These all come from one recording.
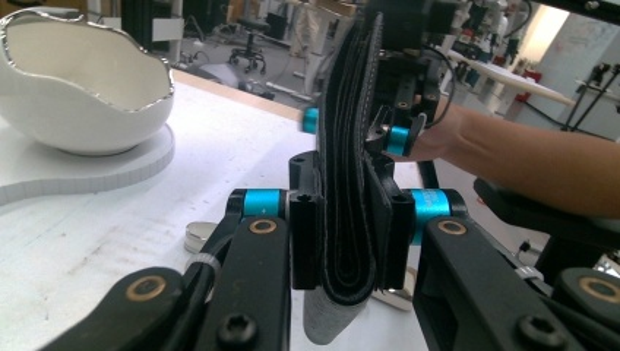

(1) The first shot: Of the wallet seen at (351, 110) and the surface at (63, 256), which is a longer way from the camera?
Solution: The surface at (63, 256).
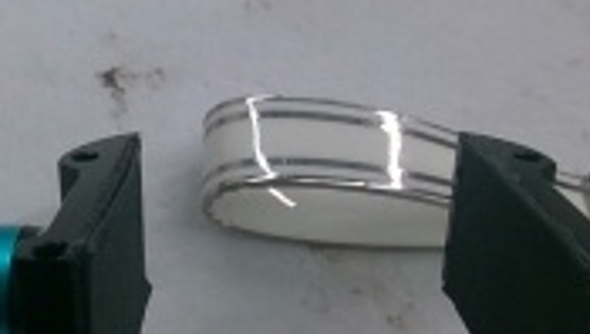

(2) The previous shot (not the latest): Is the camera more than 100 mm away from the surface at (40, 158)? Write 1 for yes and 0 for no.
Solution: 1
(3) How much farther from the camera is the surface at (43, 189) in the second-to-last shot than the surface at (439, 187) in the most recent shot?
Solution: 116 mm.
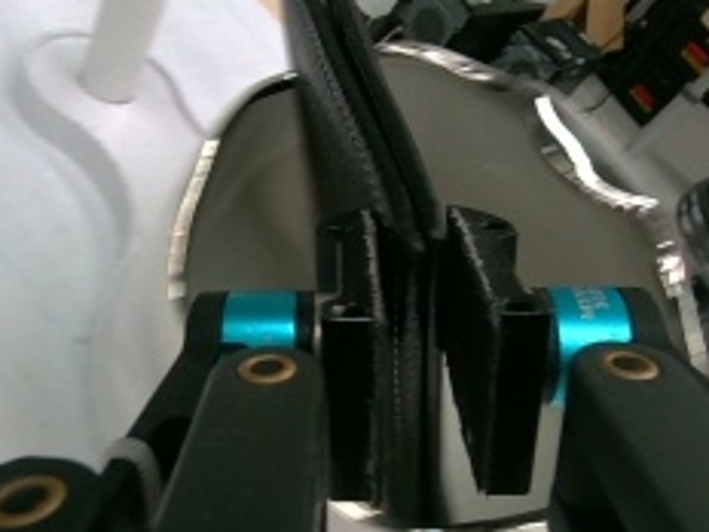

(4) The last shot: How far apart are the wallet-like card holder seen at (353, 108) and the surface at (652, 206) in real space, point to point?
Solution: ~90 mm.
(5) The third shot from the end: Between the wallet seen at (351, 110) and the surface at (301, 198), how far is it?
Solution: ~31 mm.
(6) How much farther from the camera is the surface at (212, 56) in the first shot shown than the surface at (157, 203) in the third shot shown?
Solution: 2796 mm.
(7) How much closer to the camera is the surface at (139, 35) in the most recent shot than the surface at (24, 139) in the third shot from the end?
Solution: 41 mm.
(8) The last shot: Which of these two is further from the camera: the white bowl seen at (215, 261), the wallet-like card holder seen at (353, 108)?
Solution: The white bowl.
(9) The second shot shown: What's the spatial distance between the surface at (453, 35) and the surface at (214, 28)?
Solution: ~57 mm.
